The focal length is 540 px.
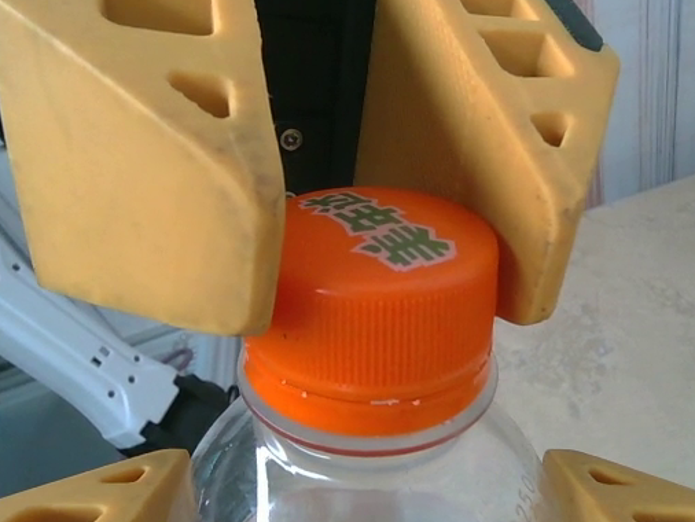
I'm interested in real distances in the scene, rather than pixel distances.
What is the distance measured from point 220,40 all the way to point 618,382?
523 millimetres

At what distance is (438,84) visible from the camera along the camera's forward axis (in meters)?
0.077

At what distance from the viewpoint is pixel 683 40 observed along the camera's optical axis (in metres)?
0.646

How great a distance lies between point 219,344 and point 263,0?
660mm

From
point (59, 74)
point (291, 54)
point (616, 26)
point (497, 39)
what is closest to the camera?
point (59, 74)

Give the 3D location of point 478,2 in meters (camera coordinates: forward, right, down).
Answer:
(0.081, 0.020, -0.038)

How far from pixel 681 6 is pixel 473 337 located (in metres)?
0.744

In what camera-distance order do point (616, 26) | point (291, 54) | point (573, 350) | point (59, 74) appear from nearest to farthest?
point (59, 74) → point (291, 54) → point (573, 350) → point (616, 26)

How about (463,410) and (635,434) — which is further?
(635,434)

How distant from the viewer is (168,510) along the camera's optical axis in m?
0.079

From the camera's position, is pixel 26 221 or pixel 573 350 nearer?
pixel 26 221

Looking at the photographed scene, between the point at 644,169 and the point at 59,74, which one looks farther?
the point at 644,169

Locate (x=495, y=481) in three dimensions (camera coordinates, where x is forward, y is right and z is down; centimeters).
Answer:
(7.5, 2.1, 3.1)

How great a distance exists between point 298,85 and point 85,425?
698mm

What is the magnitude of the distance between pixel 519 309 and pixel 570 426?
1.541ft

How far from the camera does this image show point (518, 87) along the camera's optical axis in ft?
0.216

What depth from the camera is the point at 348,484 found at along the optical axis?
0.228 ft

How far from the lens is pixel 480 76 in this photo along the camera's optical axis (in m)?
0.066

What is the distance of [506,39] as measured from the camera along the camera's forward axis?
2.90 inches

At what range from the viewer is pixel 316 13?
0.361 ft

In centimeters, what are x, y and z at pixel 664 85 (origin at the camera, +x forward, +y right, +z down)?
(67.7, 40.1, -22.2)

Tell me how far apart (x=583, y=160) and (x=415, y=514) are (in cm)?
4.9

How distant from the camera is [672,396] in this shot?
460mm
